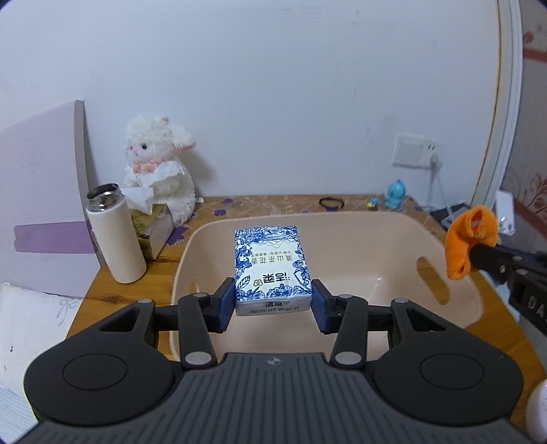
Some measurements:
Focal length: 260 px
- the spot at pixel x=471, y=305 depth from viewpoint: 19cm.
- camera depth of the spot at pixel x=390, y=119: 55cm.
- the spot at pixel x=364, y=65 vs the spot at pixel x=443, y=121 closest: The spot at pixel x=364, y=65.
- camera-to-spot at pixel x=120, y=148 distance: 52cm.
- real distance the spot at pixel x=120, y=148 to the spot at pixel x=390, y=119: 67cm.
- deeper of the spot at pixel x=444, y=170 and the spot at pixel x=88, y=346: The spot at pixel x=444, y=170.
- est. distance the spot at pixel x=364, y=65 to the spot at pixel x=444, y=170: 40cm.
